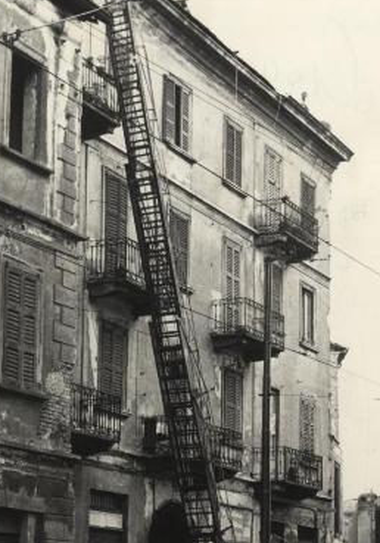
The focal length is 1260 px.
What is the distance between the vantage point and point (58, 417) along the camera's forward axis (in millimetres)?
20115

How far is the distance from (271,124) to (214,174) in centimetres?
454

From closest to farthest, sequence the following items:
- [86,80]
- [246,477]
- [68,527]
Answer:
[68,527], [86,80], [246,477]

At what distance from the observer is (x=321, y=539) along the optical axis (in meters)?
34.7

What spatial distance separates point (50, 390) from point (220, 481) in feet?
29.8

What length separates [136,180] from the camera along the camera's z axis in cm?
2312

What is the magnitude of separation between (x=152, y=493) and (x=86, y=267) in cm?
504

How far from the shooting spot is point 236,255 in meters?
31.0

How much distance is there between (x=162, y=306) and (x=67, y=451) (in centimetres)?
445

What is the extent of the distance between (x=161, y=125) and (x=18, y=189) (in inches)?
326

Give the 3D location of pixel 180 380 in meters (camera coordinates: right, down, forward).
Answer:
(-0.18, 2.01, 23.15)

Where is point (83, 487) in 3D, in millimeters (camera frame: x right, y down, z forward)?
(-1993, 4039, 23388)

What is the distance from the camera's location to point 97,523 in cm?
2385

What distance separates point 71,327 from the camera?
2077cm

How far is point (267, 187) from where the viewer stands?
108 feet

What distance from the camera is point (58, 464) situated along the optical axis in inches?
786

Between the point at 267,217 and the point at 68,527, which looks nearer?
the point at 68,527

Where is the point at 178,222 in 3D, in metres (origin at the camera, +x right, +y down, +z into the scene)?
(-0.25, -1.08, 28.13)

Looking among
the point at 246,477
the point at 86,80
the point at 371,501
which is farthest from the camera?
the point at 371,501

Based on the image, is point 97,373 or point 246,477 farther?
point 246,477

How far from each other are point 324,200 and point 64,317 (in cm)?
1762

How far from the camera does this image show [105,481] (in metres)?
24.1

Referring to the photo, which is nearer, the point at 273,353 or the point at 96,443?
the point at 96,443
